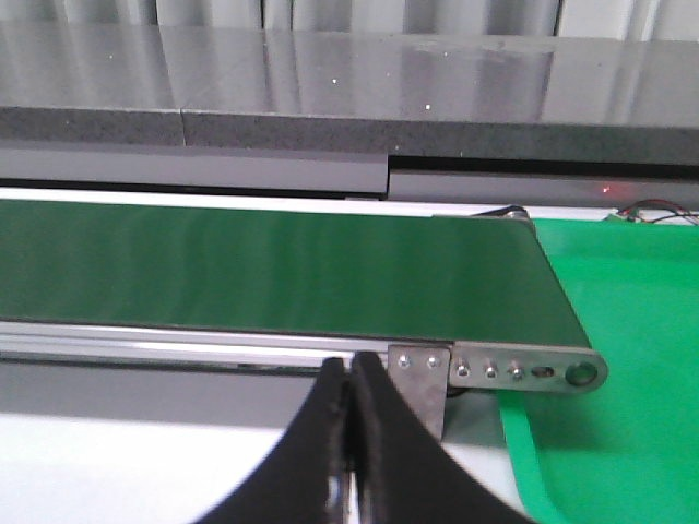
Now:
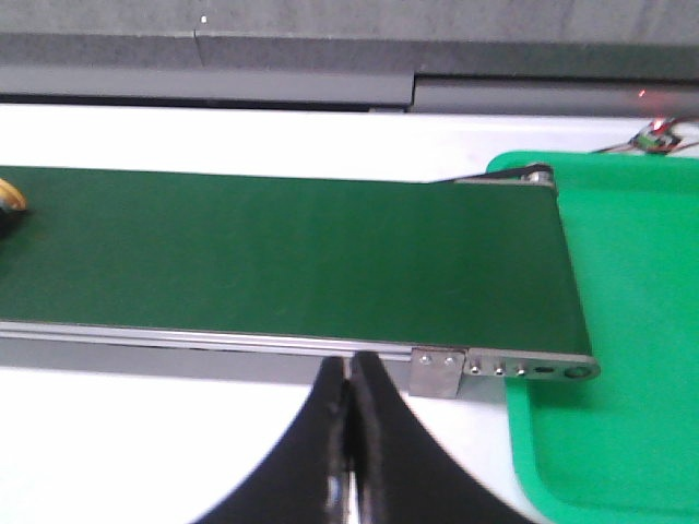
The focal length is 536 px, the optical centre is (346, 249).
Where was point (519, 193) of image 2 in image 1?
[496, 224]
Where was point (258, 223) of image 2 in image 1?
[222, 242]
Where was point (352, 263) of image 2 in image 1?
[321, 273]
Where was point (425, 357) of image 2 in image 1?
[404, 357]
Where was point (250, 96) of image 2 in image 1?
[229, 180]
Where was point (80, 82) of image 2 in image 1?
[62, 162]
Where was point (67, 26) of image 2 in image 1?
[59, 104]
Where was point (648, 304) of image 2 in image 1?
[648, 347]
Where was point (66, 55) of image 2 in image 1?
[52, 130]
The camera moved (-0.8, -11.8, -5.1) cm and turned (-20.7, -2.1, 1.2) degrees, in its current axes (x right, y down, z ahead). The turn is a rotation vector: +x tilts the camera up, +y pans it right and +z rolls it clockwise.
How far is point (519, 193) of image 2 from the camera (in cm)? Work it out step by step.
Same point in image 1: (496, 224)
Lens distortion: small
Corrected for the turn = (496, 224) rotated by (20.7, 2.1, -1.2) degrees = (529, 12)
Disparity in y = 12 - 193 = -181 px
Pixels from centre = 12 - 249 = -237 px
Depth = (focal length * move down - pixels from centre * move ahead) / disparity = (536 * (-11.8) - (-237) * (-5.1)) / (-181) = (-6324.8 - 1208.7) / (-181) = -7533.5 / (-181) = 41.6 cm
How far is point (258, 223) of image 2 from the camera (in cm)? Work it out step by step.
Same point in image 1: (222, 242)
Lens distortion: small
Corrected for the turn = (222, 242) rotated by (20.7, 2.1, -1.2) degrees = (232, 42)
Disparity in y = 42 - 223 = -181 px
Pixels from centre = 42 - 249 = -207 px
Depth = (focal length * move down - pixels from centre * move ahead) / disparity = (536 * (-11.8) - (-207) * (-5.1)) / (-181) = (-6324.8 - 1055.7) / (-181) = -7380.5 / (-181) = 40.8 cm
